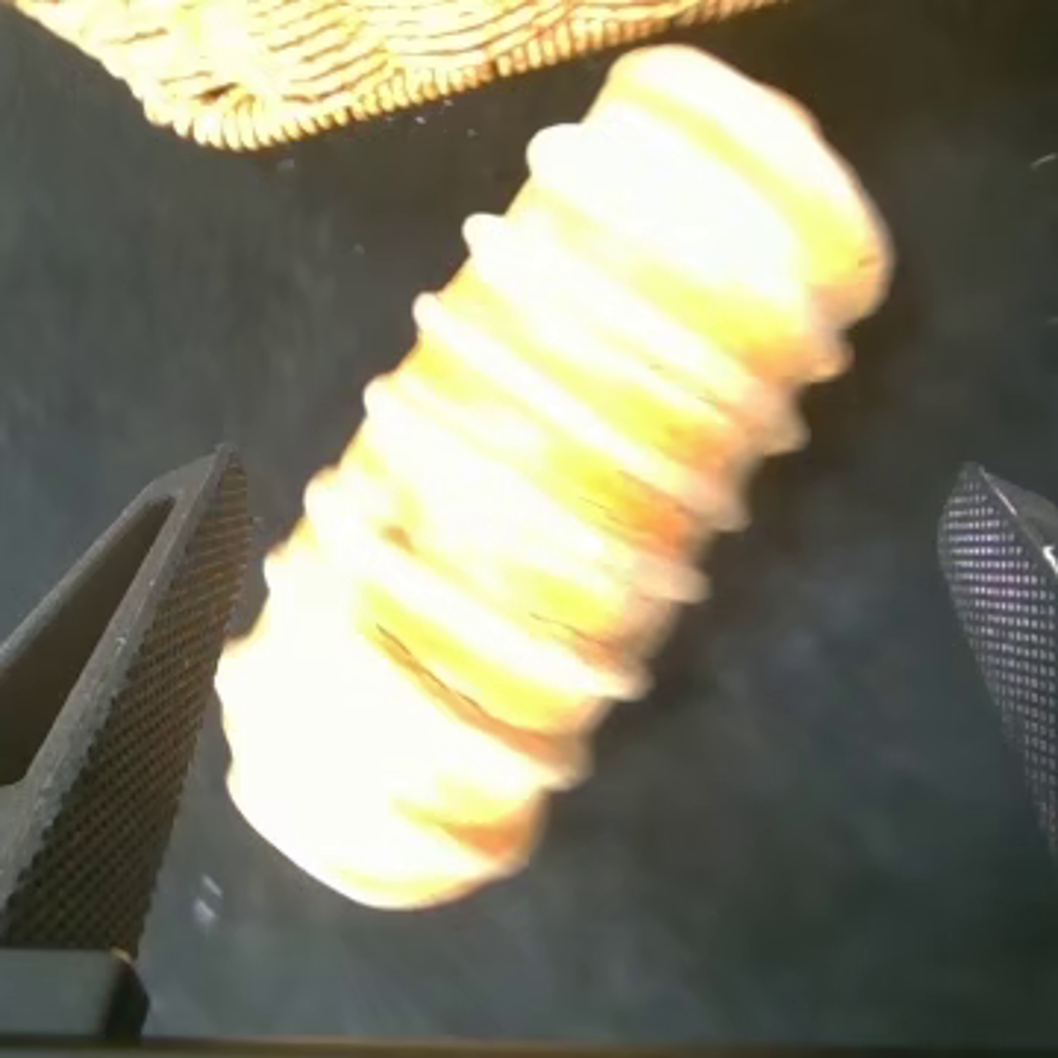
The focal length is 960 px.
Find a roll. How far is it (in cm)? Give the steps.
Pixel: (559, 559)
Edge pixels: (299, 865), (782, 96)
Apparent size = √((782 − 299)² + (865 − 96)²) = 908 px
Physical size ≈ 14.1 cm
Distance = focal length × physical size ÷ apparent size = 960 × 14.1 ÷ 908 = 14.9 cm
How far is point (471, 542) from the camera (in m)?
0.142
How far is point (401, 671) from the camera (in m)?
0.145
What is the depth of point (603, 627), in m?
0.147
